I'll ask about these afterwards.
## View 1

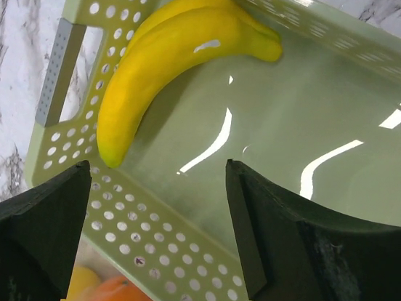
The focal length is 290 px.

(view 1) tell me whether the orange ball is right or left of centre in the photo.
left
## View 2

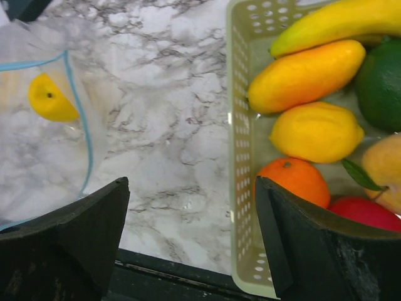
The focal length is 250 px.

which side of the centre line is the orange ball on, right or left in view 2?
right
